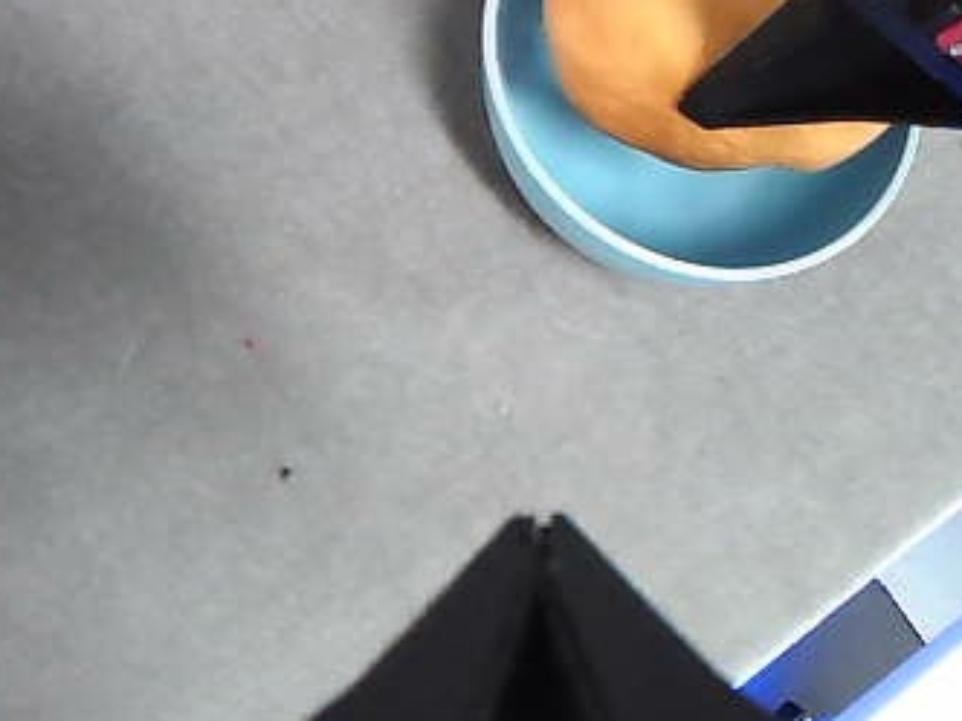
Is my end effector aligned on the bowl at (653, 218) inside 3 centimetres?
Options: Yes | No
No

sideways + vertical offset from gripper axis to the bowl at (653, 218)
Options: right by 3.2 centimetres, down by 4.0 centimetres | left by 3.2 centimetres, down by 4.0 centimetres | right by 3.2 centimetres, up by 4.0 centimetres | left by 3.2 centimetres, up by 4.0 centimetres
right by 3.2 centimetres, down by 4.0 centimetres

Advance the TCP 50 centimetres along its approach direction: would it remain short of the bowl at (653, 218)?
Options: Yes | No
No

